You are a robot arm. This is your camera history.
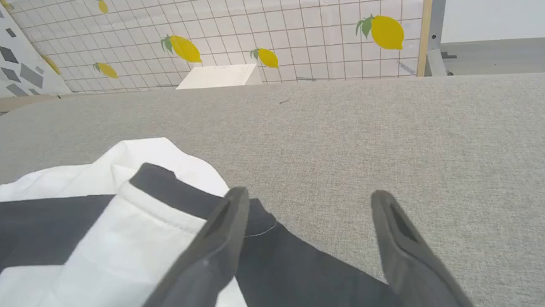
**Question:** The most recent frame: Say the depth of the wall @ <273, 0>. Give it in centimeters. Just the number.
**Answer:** 76.3

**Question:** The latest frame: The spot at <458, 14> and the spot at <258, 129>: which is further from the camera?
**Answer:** spot at <458, 14>

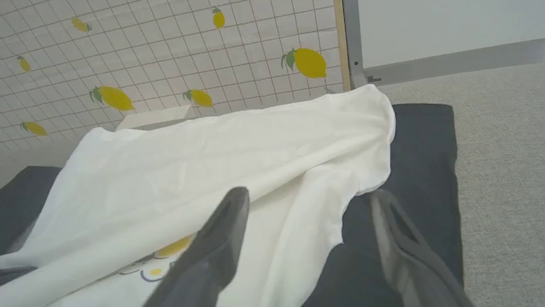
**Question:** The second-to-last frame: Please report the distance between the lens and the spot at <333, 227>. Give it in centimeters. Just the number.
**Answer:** 21.8

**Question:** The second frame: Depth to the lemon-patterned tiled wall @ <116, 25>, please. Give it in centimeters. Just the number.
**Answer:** 79.8

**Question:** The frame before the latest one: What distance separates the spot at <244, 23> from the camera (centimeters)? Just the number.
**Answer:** 82.8

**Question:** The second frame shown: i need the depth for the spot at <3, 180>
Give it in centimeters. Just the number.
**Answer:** 38.1

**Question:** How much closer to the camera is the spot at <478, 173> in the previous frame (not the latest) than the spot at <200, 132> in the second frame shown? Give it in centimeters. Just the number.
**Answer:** 10.9

